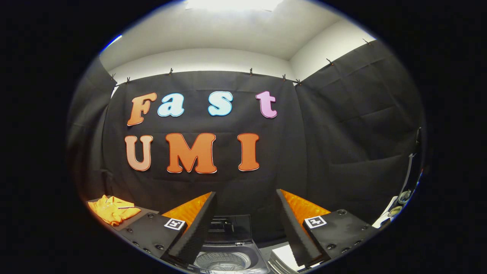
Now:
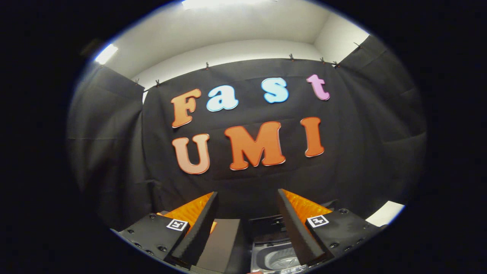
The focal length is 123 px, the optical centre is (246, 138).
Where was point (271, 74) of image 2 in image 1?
[222, 87]
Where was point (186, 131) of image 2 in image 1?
[137, 130]
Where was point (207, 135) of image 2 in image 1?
[151, 137]
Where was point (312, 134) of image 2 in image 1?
[247, 149]
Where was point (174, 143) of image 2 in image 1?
[126, 140]
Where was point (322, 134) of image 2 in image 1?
[259, 151]
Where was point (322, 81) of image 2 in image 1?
[273, 99]
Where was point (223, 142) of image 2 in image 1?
[163, 145]
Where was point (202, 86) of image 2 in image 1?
[160, 91]
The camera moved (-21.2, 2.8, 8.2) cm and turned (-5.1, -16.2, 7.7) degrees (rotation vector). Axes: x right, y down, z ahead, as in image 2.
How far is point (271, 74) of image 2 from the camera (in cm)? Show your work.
Match in image 1: (222, 87)
Lens distortion: too large to triangulate
Depth: about 86.5 cm
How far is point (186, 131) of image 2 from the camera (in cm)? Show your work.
Match in image 1: (137, 130)
Lens distortion: too large to triangulate
Depth: about 82.6 cm
